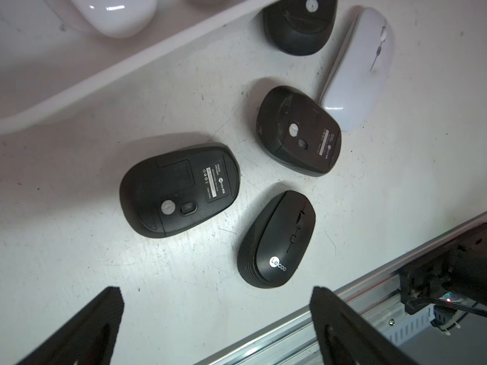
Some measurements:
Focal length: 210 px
> Tell me: which way should the gripper move sideways to avoid the black mouse at pixel <274, 243>, left or right?
left
> To get to the white mouse at pixel <359, 72>, must the black mouse at pixel <274, 243> move right or left in the picture?
right
> To place the black mouse at pixel <274, 243> at the white mouse at pixel <359, 72>, would a person move it down or up in the picture?
up
